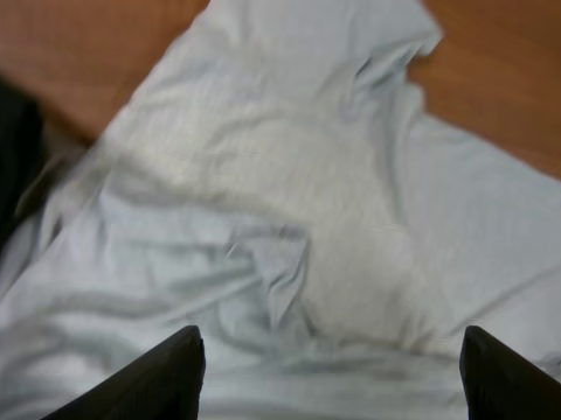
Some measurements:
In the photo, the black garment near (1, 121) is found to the left of the gripper.
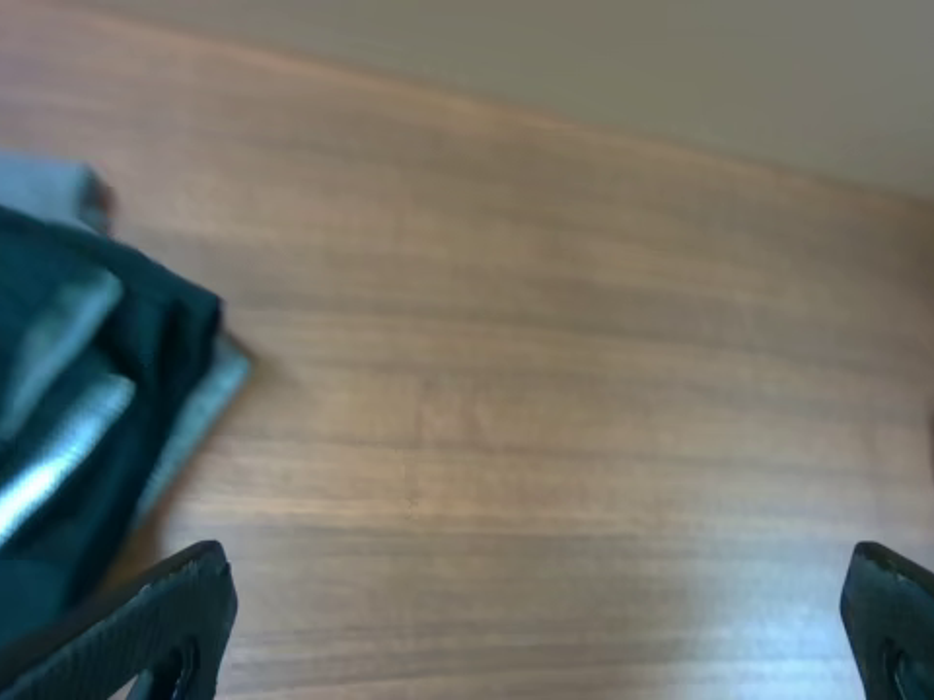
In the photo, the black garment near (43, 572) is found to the left of the gripper.
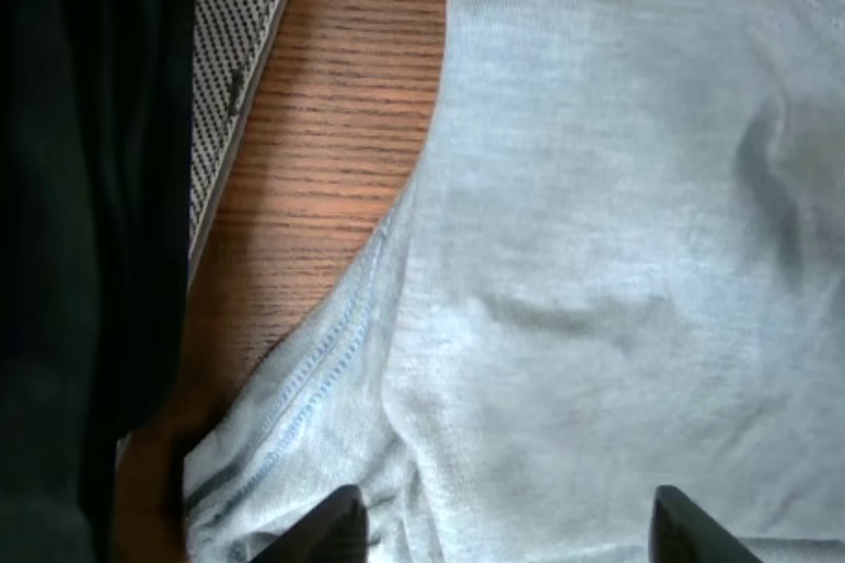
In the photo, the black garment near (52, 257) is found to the left of the gripper.
